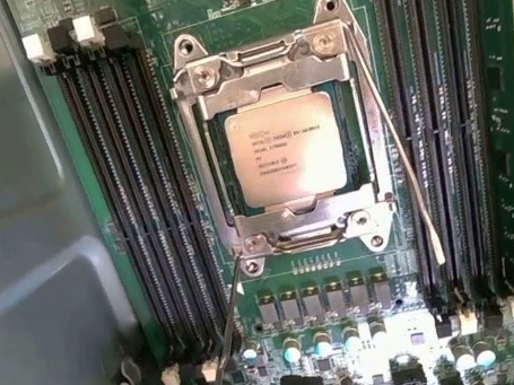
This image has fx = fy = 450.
Input: Tell me the distance from the camera to the cpu at pixel [284, 145].
Output: The cpu at pixel [284, 145] sits about 0.174 metres away.
Input: How far should the jaws open to grab the cpu at pixel [284, 145]?
Output: Close to 0.043 metres.
